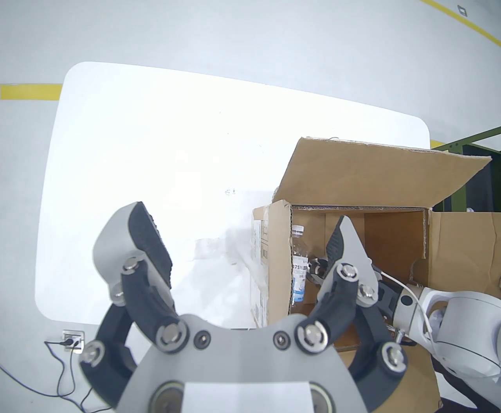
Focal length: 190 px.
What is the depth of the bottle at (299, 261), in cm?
43.3
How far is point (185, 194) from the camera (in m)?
0.425
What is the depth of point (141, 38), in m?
0.989
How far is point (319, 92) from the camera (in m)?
1.138
